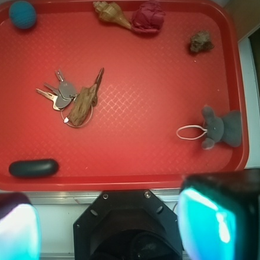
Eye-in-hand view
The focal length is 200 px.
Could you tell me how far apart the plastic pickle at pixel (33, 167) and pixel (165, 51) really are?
266 millimeters
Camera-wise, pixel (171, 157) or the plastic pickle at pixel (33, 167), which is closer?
the plastic pickle at pixel (33, 167)
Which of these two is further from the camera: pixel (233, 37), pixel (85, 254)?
pixel (233, 37)
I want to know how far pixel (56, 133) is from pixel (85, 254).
172 millimeters
